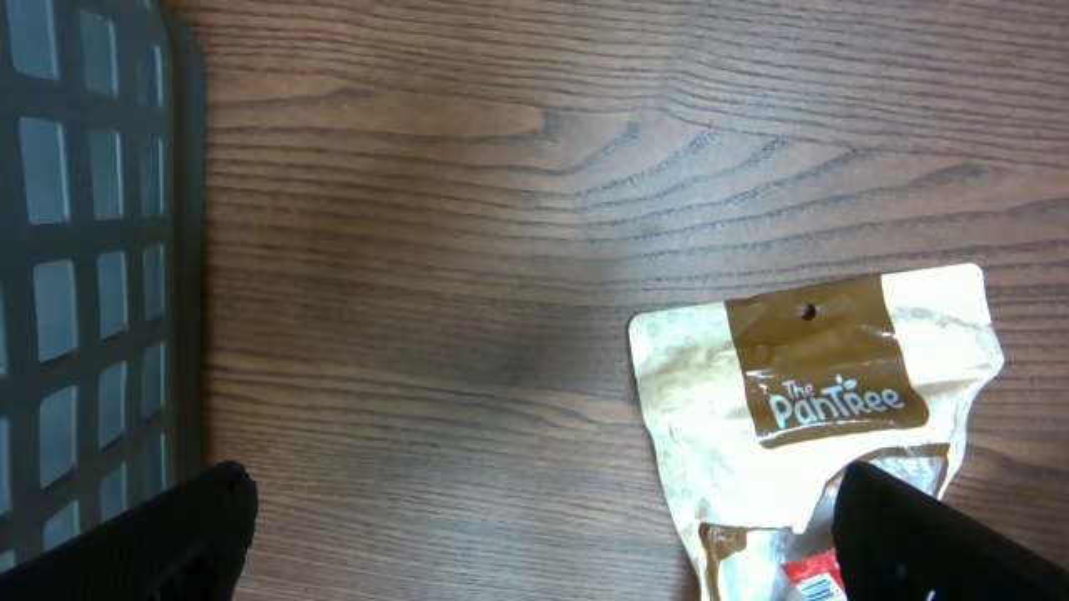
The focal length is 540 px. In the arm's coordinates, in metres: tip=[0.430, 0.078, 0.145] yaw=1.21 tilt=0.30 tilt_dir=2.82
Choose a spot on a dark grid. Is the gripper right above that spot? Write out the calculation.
Dark grid: at (54, 101)
Going straight down, the gripper lands at: (538, 323)
Offset right in the image: about -0.124 m
Offset up in the image: about 0.076 m
Image right, in the arm's axes = (cos(yaw), sin(yaw)) = (cos(1.21), sin(1.21)) = (0.353, 0.936)
Image up, in the arm's axes = (-sin(yaw), cos(yaw)) = (-0.936, 0.353)
Move = offset right * image right + offset up * image up = -0.124 * (0.353, 0.936) + 0.076 * (-0.936, 0.353) = (-0.115, -0.089) m
Target = tip + move = (0.430, 0.078) + (-0.115, -0.089) = (0.315, -0.011) m
Distance to move = sqrt((-0.115)^2 + (-0.089)^2) = 0.145 m
Lined up (within 0.02 m)? 0.145 >= 0.02, so no
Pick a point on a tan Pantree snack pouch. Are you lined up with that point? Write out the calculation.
Tan Pantree snack pouch: at (810, 378)
Going straight down, the gripper lands at: (538, 323)
Offset right in the image: about 0.126 m
Offset up in the image: about -0.025 m
Image right, in the arm's axes = (cos(yaw), sin(yaw)) = (cos(1.21), sin(1.21)) = (0.353, 0.936)
Image up, in the arm's axes = (-sin(yaw), cos(yaw)) = (-0.936, 0.353)
Move = offset right * image right + offset up * image up = 0.126 * (0.353, 0.936) + (-0.025) * (-0.936, 0.353) = (0.068, 0.109) m
Target = tip + move = (0.430, 0.078) + (0.068, 0.109) = (0.498, 0.187) m
Distance to move = sqrt(0.068^2 + 0.109^2) = 0.128 m
Lined up (within 0.02 m)? 0.128 >= 0.02, so no
